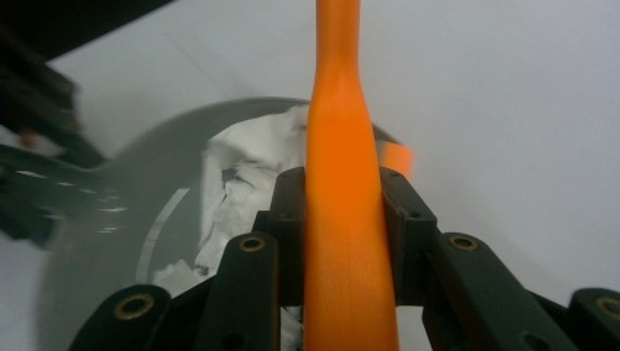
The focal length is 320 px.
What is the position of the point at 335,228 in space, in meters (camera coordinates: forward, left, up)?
(0.083, -0.007, -0.014)

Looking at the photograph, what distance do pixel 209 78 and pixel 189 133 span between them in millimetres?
59

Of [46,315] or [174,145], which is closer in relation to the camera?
[46,315]

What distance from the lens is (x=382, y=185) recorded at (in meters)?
0.095

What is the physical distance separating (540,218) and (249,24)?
27.0 cm

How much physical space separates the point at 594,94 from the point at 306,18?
0.714 ft

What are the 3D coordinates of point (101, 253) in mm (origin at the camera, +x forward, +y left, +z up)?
(185, 122, -46)

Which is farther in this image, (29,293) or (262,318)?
(29,293)

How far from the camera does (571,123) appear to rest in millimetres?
183

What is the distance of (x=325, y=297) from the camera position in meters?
0.074

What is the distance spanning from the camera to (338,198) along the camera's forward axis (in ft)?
0.291

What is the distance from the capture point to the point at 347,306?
0.072 m

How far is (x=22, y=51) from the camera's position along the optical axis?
0.170 meters

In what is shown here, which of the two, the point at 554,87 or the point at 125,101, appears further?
the point at 125,101

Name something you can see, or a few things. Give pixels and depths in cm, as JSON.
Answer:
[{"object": "pan", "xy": [130, 212], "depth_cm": 19.7}, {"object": "orange utensil", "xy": [344, 182], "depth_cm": 9.2}]

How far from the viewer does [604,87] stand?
193 mm

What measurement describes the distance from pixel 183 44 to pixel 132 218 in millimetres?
174

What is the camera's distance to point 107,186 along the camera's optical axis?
21.0 centimetres
